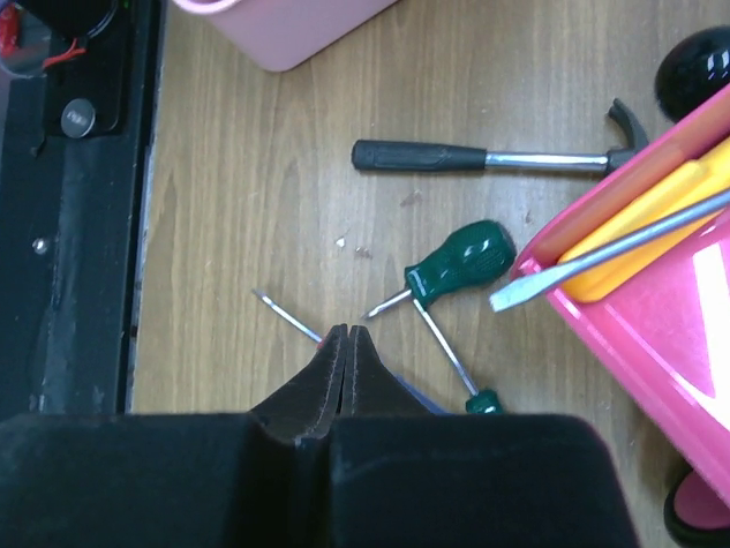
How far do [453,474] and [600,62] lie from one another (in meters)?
0.294

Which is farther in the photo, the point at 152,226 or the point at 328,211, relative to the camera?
the point at 152,226

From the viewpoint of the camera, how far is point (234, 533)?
37 millimetres

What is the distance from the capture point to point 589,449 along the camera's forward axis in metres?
0.032

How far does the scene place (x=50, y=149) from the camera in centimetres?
35.2

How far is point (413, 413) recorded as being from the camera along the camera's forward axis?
0.077 m

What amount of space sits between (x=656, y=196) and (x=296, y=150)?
0.219 meters

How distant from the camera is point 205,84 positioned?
1.060ft

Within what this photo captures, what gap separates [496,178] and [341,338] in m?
0.176

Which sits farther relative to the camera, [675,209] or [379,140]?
[379,140]

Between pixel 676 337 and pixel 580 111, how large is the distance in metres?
0.167

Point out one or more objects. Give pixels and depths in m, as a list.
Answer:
- black-handled hammer [481, 157]: 0.258 m
- stubby green screwdriver [464, 261]: 0.239 m
- yellow-handled screwdriver [641, 235]: 0.130 m

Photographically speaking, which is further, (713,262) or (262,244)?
(262,244)

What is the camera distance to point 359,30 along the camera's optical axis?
0.297m

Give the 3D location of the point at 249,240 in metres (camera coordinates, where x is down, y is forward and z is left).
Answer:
(-0.022, 0.304, 0.077)

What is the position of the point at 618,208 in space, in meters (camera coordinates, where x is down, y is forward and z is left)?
(-0.021, 0.145, -0.082)

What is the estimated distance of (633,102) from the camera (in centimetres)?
25.2

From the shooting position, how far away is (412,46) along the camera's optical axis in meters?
0.287
